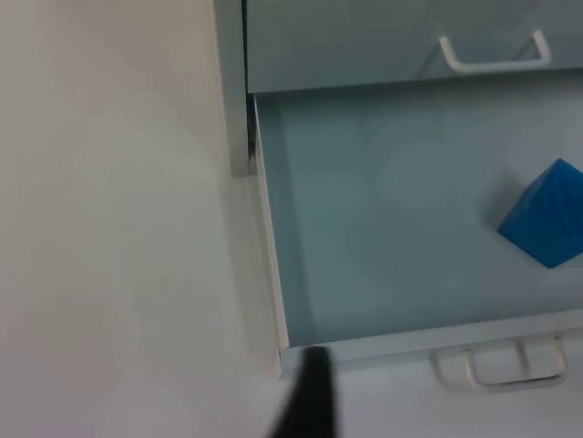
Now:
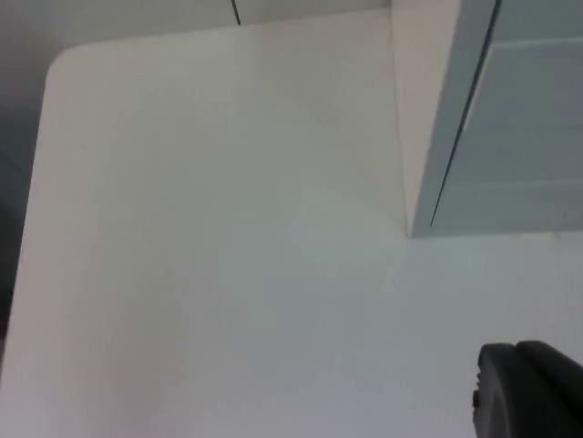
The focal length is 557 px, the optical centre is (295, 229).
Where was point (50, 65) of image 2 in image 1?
out of view
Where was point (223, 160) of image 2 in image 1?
[19, 106]
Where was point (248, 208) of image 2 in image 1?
[49, 156]
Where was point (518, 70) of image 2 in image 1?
out of view
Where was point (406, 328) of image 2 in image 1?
[234, 268]
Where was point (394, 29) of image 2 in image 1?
out of view
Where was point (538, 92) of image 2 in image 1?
out of view
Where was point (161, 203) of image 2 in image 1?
out of view
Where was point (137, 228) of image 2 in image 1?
out of view
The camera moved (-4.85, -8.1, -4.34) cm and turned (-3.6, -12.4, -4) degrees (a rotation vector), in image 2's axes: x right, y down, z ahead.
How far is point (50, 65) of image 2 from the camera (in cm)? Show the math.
Match in image 1: out of view, so can't triangulate
Estimated depth ≈ 64.4 cm
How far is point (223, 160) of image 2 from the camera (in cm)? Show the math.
Match in image 1: (19, 106)
Lens distortion: small
Without the rotation = (19, 106) rotated by (3.6, 12.4, 4) degrees = (163, 66)
Parallax in y = 66 − 160 = -94 px
Pixels from centre = 66 − 229 = -163 px
Depth = (focal length × move down − pixels from centre × move ahead) / parallax = (557 × (-8.1) − (-163) × (-4.34)) / (-94) = (-4511.7 − 707.42) / (-94) = -5219.12 / (-94) = 55.5 cm
